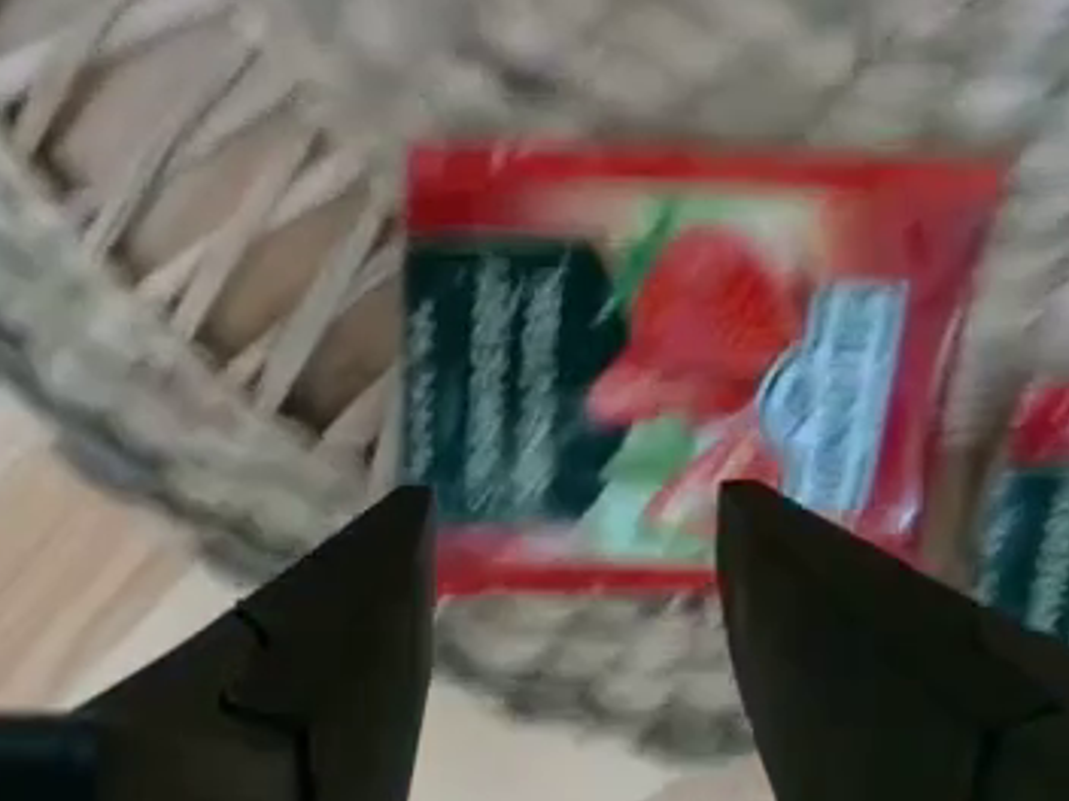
<question>Estimate the strawberry-red tea sachet near (684, 304)'s real width, not how big it looks in the image. Report lengths in cm. Reply in plain English.</question>
<answer>Around 7.4 cm across.</answer>
